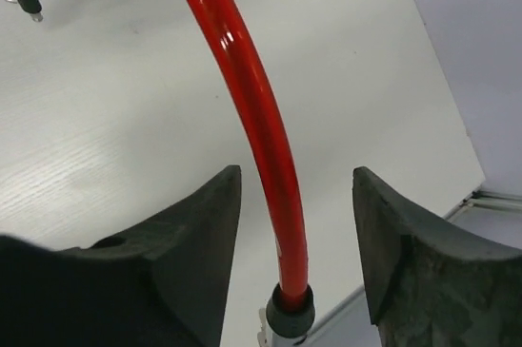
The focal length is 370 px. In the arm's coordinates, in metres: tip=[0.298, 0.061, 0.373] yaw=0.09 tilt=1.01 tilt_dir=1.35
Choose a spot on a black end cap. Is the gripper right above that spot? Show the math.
Black end cap: pixel (290, 316)
Where the gripper would land: (178, 162)
Gap right in the picture ≈ 0.002 m
Gap up in the picture ≈ -0.059 m
Picture right, in the arm's axes = (cos(yaw), sin(yaw)) = (cos(0.09), sin(0.09)) = (0.996, 0.090)
Picture up, in the arm's axes = (-sin(yaw), cos(yaw)) = (-0.090, 0.996)
Move = gap right · picture right + gap up · picture up = 0.002 · (0.996, 0.090) + (-0.059) · (-0.090, 0.996) = (0.007, -0.059) m
Goal = tip + move = (0.298, 0.061) + (0.007, -0.059) = (0.305, 0.002) m
Distance to move = √(0.007² + (-0.059)²) = 0.059 m
Lined up (within 0.02 m)? 0.059 ≥ 0.02, so no
